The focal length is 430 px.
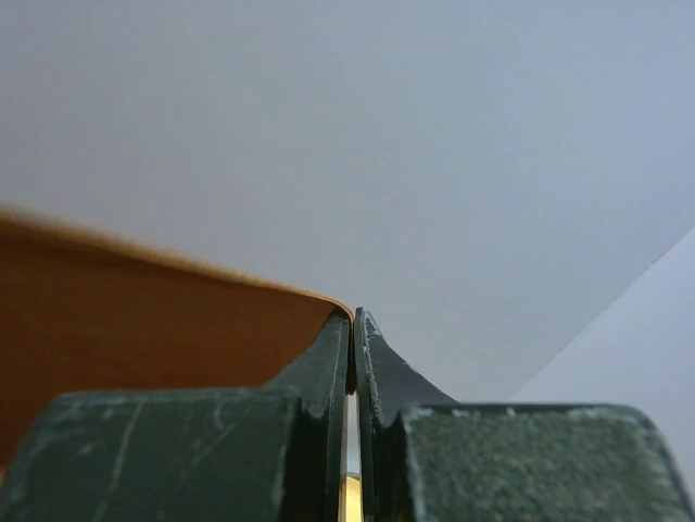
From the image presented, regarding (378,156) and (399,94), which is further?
(378,156)

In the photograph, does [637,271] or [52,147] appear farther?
[637,271]

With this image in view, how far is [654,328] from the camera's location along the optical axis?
49.1 centimetres

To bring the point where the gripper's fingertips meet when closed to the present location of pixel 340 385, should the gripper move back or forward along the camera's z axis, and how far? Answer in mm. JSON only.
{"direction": "back", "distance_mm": 65}

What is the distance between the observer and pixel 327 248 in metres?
0.450

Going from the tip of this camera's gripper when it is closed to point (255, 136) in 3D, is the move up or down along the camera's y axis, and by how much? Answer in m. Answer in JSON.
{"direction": "up", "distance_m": 0.132}

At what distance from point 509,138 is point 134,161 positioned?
34.2 cm

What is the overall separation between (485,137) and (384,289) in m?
0.196

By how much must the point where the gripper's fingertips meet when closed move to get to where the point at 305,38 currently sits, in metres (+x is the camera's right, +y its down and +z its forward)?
(-0.038, -0.197, 0.183)

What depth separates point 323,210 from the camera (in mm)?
422

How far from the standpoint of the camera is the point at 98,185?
38.2cm

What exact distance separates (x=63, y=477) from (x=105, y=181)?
0.416 m

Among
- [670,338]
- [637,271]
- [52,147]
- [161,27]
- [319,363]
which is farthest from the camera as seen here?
[637,271]

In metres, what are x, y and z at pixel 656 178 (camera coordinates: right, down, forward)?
(0.318, -0.094, 0.447)

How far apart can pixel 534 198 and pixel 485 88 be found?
131mm

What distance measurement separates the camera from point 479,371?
0.605 meters

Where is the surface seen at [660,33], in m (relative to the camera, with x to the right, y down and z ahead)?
(0.264, -0.203, 0.366)

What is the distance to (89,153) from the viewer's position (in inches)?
14.34

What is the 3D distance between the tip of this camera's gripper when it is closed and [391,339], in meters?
0.405

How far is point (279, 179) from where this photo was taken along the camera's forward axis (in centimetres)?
39.8

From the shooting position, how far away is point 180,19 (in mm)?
314

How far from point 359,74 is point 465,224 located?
0.617 feet

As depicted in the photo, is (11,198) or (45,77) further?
(11,198)

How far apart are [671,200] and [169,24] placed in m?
0.521

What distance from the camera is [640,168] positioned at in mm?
436

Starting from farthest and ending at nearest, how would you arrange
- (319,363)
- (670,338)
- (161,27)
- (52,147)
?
(670,338) → (52,147) → (161,27) → (319,363)

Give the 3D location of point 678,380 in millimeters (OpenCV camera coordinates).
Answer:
(343, 120, 450)
